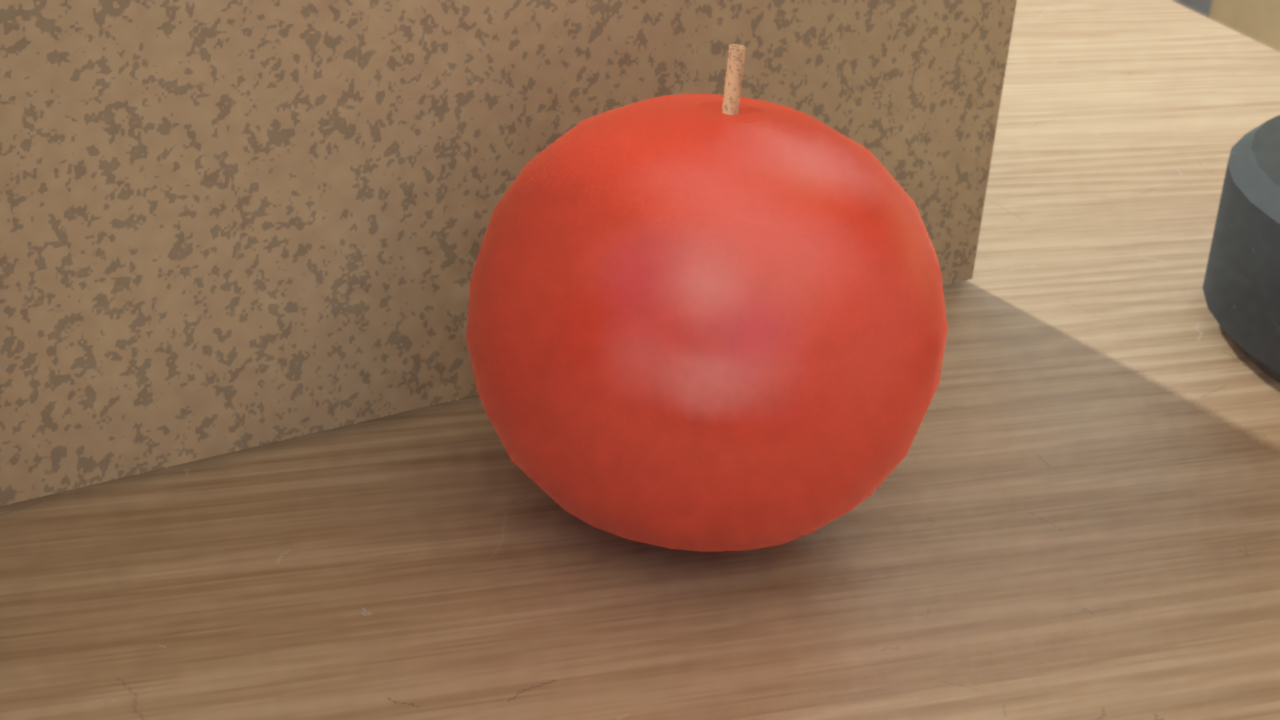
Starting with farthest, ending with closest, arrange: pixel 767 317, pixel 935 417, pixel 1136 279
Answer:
pixel 1136 279 > pixel 935 417 > pixel 767 317

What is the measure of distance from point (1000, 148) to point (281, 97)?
0.837 feet

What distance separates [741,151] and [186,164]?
0.085 meters

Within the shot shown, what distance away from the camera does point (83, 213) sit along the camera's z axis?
1.176 ft

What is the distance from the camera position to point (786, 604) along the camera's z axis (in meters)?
0.365

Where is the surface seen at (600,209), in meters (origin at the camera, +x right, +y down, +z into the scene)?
(-0.006, -0.022, 0.346)

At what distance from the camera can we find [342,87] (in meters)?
0.380

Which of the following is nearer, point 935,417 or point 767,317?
point 767,317

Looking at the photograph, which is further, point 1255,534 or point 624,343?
point 1255,534

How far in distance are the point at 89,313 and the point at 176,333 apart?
0.63 inches

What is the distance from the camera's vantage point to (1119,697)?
1.144 ft

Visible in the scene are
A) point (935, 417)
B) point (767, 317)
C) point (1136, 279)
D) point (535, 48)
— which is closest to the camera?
point (767, 317)

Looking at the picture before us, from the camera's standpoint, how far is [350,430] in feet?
1.332

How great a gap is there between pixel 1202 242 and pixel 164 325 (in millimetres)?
256

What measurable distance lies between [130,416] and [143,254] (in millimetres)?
27

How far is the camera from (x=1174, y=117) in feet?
2.044

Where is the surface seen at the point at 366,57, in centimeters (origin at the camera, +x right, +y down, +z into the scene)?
(-4.3, -4.8, 38.1)

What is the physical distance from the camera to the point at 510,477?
0.396 metres

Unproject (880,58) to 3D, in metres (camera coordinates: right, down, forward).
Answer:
(0.045, -0.057, 0.456)

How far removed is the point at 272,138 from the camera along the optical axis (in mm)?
375

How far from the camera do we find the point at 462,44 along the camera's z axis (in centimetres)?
39.2

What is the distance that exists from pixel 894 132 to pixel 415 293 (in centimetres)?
11.1

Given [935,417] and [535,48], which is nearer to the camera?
[535,48]
